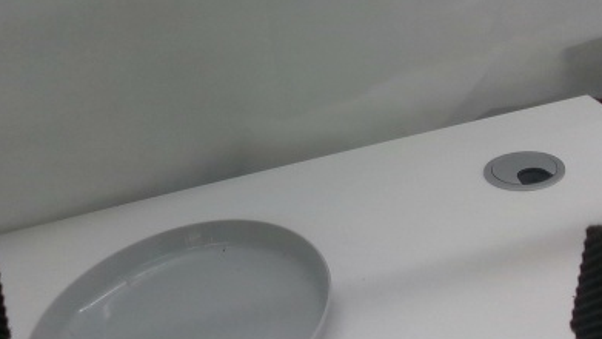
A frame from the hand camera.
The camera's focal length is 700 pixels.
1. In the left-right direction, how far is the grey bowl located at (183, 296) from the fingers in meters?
left 0.062 meters
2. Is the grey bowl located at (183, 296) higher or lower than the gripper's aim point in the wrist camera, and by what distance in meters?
down 0.215 meters
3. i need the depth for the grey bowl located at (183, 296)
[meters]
0.461 meters
